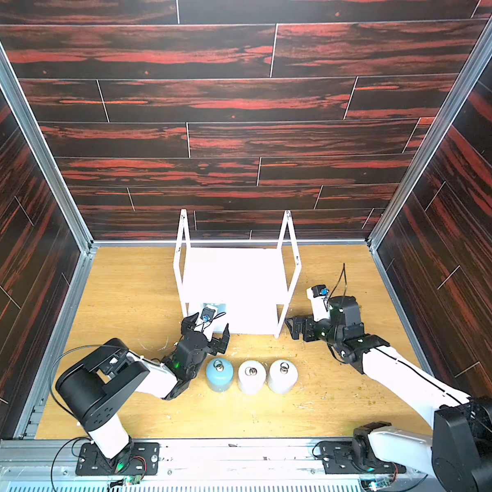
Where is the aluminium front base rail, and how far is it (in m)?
(8, 465), 0.743 m
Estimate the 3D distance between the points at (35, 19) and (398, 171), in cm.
110.2
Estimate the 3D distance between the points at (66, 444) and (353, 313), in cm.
72.6
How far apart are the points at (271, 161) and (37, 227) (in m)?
0.767
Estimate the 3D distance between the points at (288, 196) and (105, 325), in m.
0.777
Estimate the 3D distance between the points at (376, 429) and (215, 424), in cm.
39.1
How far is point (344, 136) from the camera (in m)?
0.910
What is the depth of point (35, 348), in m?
0.930
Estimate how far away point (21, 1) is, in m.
0.678
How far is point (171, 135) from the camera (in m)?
0.898
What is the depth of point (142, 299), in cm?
108.3
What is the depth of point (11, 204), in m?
0.814
